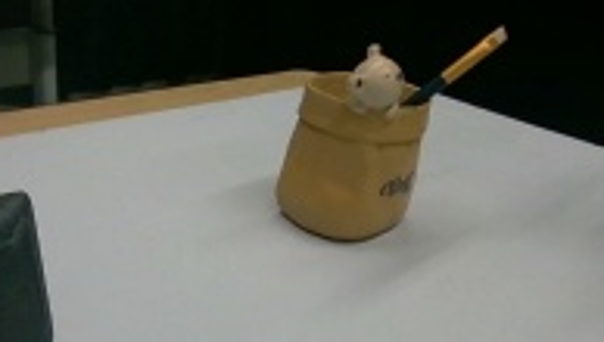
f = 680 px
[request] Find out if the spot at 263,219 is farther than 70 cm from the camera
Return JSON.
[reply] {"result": false}
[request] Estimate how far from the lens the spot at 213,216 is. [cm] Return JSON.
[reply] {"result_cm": 39.2}
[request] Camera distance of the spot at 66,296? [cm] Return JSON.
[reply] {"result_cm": 29.8}
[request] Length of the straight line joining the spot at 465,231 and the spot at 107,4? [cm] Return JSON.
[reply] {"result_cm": 220.9}
